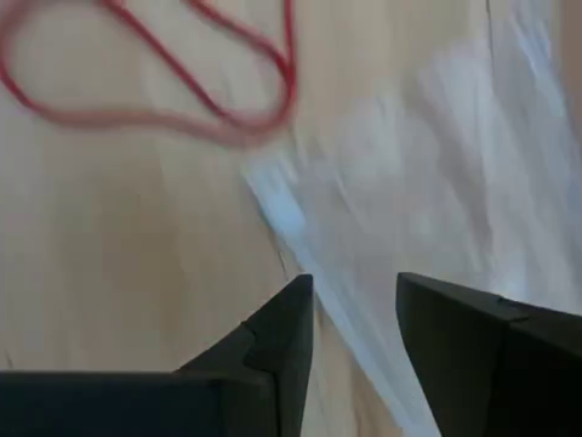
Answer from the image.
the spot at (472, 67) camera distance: 15.2cm
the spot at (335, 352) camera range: 13.3cm
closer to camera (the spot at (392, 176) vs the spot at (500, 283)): The spot at (392, 176)
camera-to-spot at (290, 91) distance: 12.4cm
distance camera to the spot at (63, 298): 10.3cm
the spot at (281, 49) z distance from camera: 12.3cm
